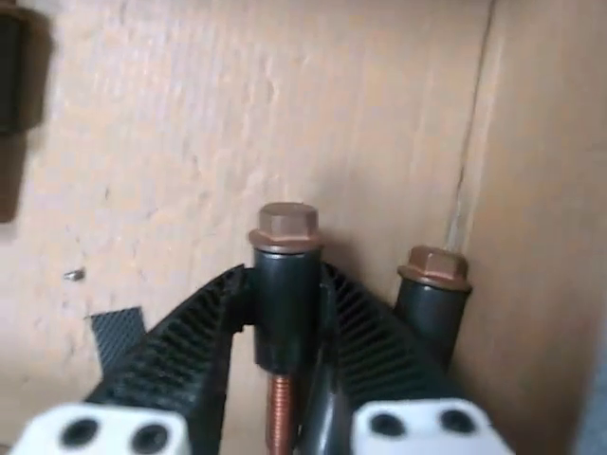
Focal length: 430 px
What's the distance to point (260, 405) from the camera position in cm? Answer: 13.1 centimeters.
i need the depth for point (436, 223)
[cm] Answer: 12.0 centimeters.
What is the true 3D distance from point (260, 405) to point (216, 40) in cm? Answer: 10.7 centimeters.
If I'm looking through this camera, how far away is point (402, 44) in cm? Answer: 11.8 centimeters.
